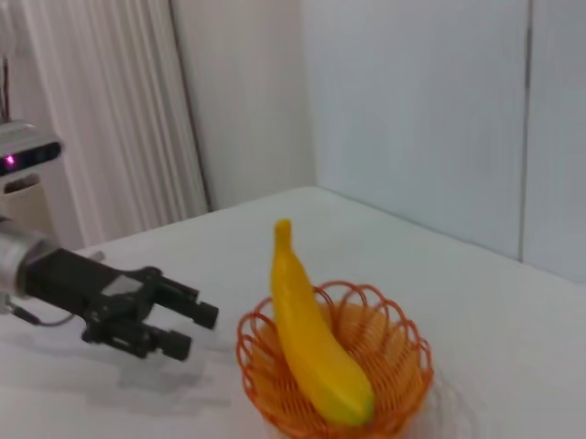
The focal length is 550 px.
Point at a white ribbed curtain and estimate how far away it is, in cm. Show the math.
Position in the image: (109, 118)
Opposite edges: (53, 123), (183, 91)
Span in the image = sqrt((183 - 53)**2 + (123 - 91)**2) = 134 px
True span ~ 35.1 cm
Distance from the camera = focal length * true span / span in the image = 550 * 35.1 / 134 = 144.1 cm
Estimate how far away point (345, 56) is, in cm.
73.4
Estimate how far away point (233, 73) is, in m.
1.222
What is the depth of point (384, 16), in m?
0.647
